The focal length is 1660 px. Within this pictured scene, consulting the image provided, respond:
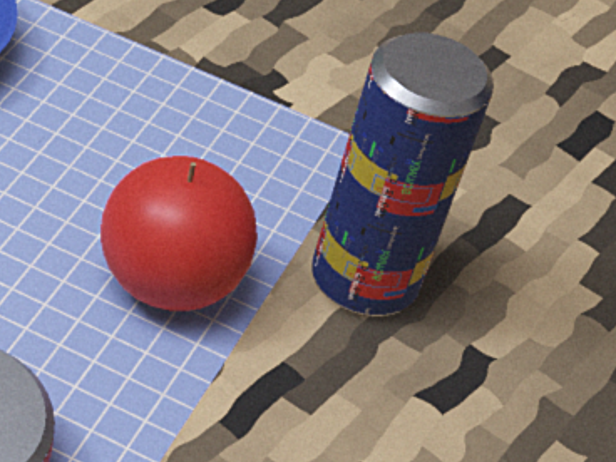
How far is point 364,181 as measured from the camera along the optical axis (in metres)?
0.732

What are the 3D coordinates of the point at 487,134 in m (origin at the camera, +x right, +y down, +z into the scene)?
(0.096, -0.051, 0.899)

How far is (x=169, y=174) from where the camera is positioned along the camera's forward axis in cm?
73.2

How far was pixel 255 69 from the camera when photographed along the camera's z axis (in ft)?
2.953

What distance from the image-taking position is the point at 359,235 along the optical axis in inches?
29.54

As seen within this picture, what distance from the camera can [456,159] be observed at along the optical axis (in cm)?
72.0

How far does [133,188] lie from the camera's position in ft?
2.398

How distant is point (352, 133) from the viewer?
2.407 feet

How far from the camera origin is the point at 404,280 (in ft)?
2.522

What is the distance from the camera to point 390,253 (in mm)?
752

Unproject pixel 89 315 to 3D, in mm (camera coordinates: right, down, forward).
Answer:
(-100, 39, 751)
